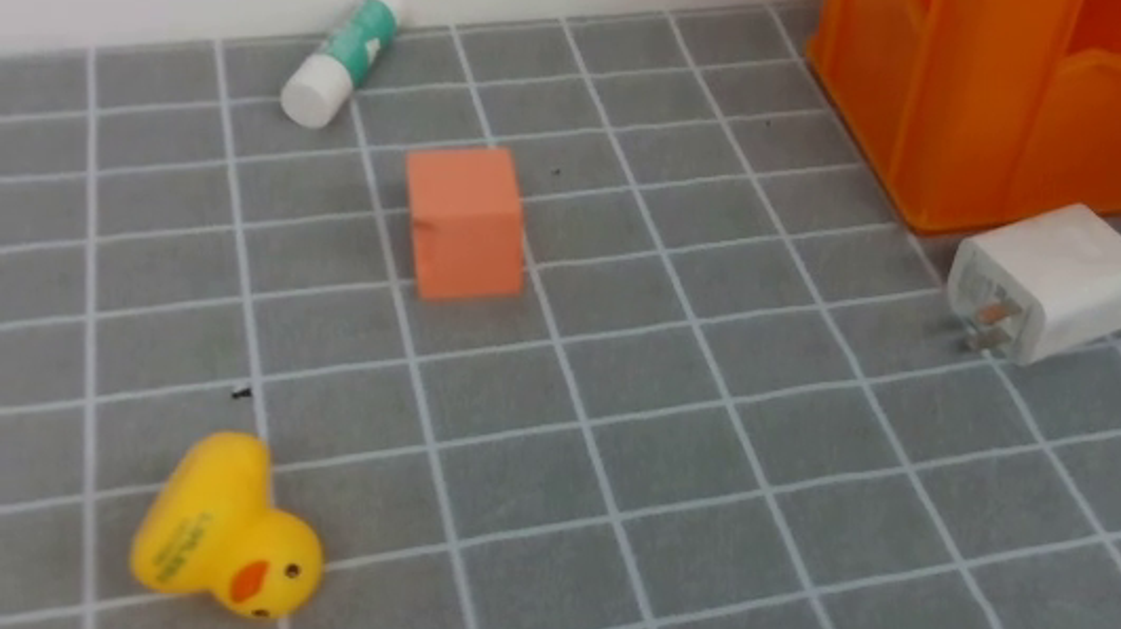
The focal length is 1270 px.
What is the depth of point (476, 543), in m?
0.377
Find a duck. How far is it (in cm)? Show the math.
Location: (214, 537)
Edge pixels: (215, 599), (260, 441)
Apparent size = sqrt((260 - 215)^2 + (599 - 441)^2) = 164 px
Physical size: about 4.4 cm
Depth = focal length * physical size / apparent size = 1270 * 4.4 / 164 = 34.1 cm
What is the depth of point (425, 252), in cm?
43.3
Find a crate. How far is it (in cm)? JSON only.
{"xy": [1010, 83], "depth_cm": 44.5}
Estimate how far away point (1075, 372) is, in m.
0.448
